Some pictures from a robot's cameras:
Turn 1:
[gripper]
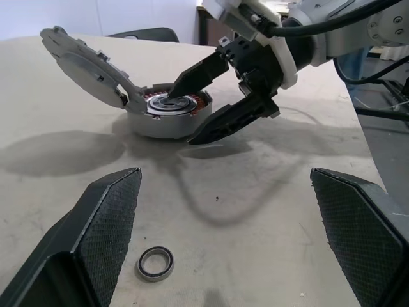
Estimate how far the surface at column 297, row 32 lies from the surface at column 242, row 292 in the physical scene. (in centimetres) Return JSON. {"value_cm": 15.3}
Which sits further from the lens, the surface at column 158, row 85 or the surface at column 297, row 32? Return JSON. {"value": "surface at column 158, row 85"}
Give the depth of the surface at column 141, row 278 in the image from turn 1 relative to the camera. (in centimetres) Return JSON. {"value_cm": 14.2}
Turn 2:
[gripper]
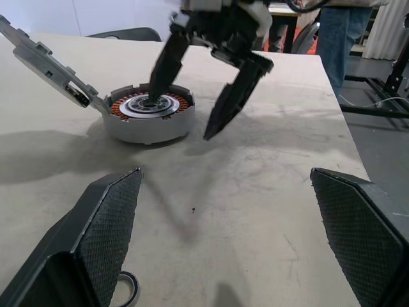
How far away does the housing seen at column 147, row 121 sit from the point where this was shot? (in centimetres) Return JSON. {"value_cm": 22.4}
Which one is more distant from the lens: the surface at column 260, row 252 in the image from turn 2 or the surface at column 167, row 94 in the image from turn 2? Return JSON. {"value": "surface at column 167, row 94 in the image from turn 2"}
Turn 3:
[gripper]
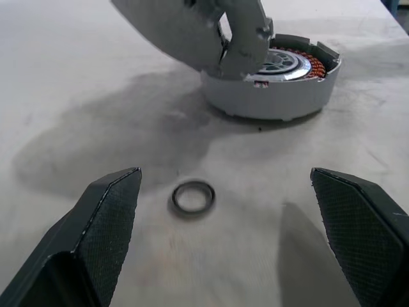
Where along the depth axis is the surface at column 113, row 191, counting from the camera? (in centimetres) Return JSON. {"value_cm": 8.0}
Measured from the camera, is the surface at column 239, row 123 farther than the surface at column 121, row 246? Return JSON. {"value": true}
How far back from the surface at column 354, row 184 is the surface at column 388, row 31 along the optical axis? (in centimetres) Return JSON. {"value_cm": 22.8}
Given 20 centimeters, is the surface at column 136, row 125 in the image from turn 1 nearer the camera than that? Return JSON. {"value": false}
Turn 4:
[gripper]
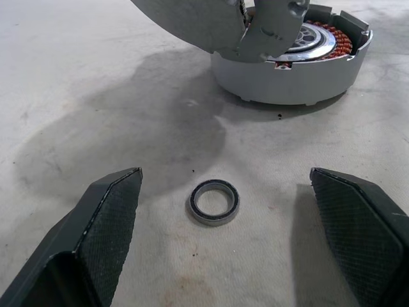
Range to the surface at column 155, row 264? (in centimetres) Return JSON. {"value_cm": 8.9}
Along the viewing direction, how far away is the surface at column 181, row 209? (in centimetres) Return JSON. {"value_cm": 10.6}
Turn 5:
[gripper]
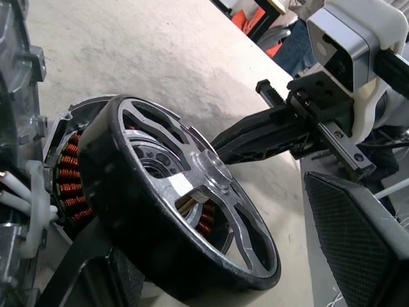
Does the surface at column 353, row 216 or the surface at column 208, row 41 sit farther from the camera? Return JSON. {"value": "surface at column 208, row 41"}
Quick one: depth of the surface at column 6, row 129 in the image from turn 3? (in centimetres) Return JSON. {"value_cm": 17.1}
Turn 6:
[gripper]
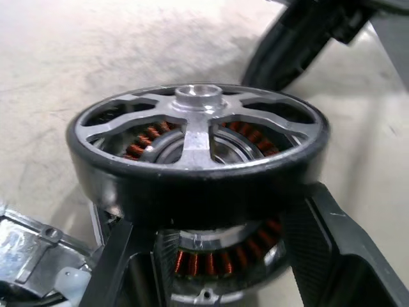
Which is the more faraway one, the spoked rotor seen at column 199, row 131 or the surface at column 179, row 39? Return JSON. {"value": "surface at column 179, row 39"}
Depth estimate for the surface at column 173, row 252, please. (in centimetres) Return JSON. {"value_cm": 8.4}
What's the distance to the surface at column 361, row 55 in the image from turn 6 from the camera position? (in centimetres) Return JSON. {"value_cm": 21.5}
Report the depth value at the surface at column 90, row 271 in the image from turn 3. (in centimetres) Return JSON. {"value_cm": 6.2}
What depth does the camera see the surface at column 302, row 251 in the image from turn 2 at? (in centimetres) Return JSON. {"value_cm": 14.8}
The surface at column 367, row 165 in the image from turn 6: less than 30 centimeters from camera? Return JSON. {"value": true}
